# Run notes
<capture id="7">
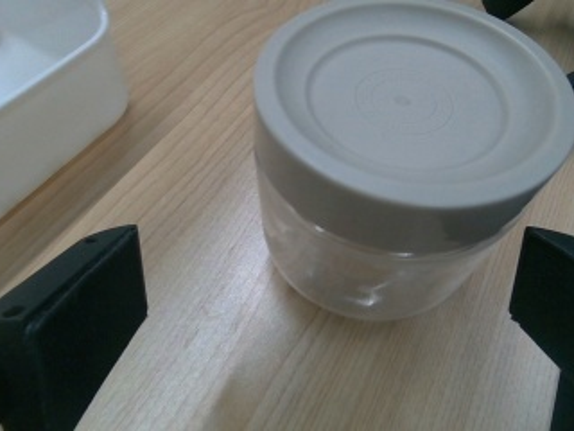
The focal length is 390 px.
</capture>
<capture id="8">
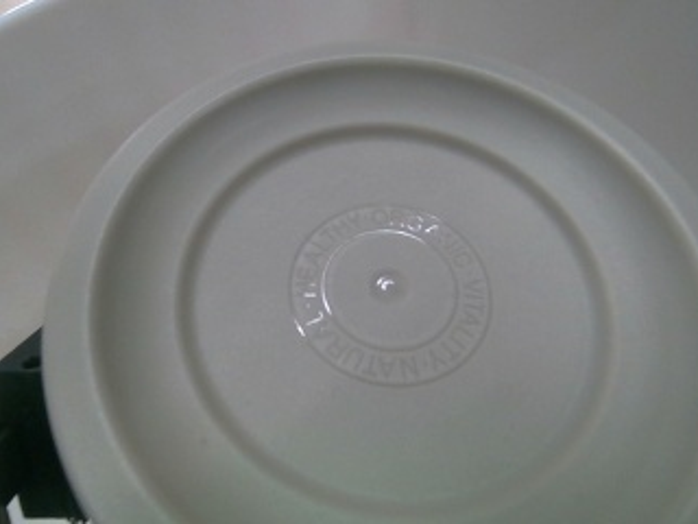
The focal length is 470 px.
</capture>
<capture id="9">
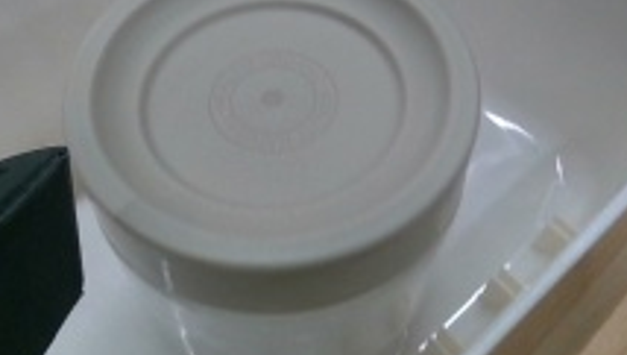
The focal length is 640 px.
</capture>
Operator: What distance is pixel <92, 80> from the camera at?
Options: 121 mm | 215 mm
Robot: 121 mm
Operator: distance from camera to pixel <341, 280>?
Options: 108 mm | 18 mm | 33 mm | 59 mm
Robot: 108 mm
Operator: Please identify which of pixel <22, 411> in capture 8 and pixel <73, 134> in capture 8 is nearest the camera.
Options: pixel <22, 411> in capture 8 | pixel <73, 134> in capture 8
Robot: pixel <22, 411> in capture 8
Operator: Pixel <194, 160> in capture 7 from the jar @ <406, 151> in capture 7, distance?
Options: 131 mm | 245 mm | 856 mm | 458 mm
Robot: 131 mm
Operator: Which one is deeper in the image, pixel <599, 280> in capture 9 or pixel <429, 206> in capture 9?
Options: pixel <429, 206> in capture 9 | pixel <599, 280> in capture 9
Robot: pixel <599, 280> in capture 9
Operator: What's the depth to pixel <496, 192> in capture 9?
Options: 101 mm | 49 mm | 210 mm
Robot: 210 mm
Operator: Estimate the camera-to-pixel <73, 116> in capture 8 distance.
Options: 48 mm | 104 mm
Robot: 104 mm
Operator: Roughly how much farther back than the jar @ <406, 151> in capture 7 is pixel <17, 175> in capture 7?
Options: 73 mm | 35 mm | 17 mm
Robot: 73 mm
